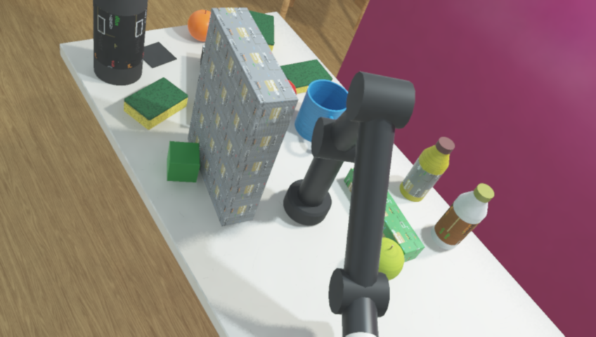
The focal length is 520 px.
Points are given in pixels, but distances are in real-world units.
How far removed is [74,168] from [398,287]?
1.33 meters

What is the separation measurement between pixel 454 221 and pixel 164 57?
64.4 centimetres

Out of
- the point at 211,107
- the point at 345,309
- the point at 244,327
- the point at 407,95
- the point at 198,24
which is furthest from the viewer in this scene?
the point at 198,24

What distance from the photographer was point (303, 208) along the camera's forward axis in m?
0.87

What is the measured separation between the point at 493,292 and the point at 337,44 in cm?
200.6

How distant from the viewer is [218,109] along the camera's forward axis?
30.54 inches

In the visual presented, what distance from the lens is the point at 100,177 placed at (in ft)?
5.91

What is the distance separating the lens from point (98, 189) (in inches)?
69.69

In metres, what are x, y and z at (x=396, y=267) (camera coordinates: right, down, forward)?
(0.153, 0.156, 0.820)

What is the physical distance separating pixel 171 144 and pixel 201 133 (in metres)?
0.05

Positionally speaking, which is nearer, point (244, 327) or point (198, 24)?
point (244, 327)

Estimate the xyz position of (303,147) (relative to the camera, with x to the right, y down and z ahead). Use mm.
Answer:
(12, -41, 1010)

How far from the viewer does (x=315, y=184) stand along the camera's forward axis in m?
0.83

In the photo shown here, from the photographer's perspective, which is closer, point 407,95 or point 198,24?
point 407,95

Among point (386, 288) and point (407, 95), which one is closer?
point (407, 95)

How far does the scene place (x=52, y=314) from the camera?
1.47 meters

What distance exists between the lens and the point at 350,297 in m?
0.68

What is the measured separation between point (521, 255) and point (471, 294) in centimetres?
50.1

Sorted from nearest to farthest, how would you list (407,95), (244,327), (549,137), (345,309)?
(407,95)
(345,309)
(244,327)
(549,137)

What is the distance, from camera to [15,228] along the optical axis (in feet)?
5.25

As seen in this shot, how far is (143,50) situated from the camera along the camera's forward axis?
96.1 centimetres

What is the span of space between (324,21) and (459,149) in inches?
64.93

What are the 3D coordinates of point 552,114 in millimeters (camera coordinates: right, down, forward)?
(559, -118, 1153)
